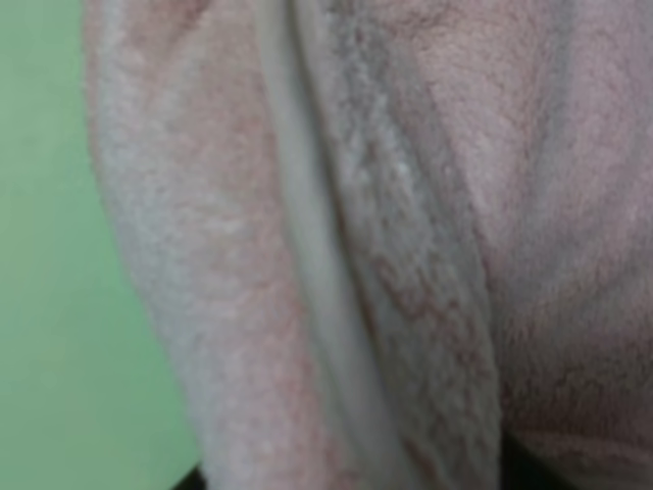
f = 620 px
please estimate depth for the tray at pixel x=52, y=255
Depth: 18 cm.
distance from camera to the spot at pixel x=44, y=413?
18 cm or so.
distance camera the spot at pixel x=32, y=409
18 cm or so.
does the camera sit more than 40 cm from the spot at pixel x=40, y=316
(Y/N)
N
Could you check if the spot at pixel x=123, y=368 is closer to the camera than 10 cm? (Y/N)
N
